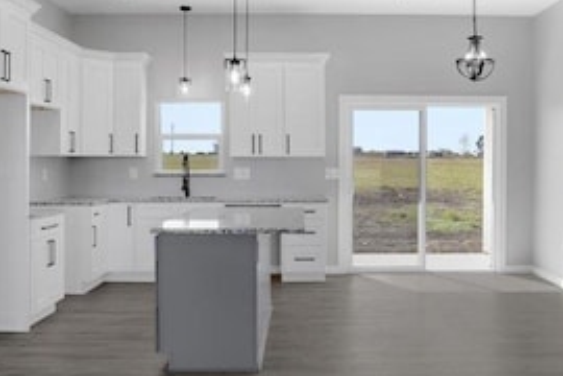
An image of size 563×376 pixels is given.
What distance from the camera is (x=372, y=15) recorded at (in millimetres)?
7954

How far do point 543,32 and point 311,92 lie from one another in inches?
107

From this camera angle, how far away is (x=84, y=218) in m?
6.96

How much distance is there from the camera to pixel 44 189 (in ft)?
23.0

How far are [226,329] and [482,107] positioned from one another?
5119mm

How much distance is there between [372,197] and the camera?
8.14 m

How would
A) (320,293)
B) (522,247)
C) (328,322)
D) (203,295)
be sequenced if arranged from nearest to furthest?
(203,295) < (328,322) < (320,293) < (522,247)

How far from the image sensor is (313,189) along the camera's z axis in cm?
805

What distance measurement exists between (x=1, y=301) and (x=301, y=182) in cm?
372

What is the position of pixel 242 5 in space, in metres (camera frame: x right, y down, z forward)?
(-0.42, -2.01, 7.45)

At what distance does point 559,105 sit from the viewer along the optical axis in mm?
7220

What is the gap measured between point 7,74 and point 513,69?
18.7 ft

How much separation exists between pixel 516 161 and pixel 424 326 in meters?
3.42

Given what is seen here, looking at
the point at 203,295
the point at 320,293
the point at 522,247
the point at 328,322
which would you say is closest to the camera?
the point at 203,295

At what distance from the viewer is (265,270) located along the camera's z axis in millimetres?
5006

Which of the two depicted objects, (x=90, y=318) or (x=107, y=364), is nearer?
(x=107, y=364)

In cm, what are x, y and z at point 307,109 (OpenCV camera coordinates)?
(30, -89, 774)

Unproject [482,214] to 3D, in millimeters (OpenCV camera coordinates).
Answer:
(2465, 313, 8323)

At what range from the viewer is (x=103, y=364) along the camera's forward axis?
452cm

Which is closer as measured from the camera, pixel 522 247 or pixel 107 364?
pixel 107 364

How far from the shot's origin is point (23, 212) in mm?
5236

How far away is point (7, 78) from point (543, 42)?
573cm

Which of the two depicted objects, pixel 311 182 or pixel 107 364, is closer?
pixel 107 364
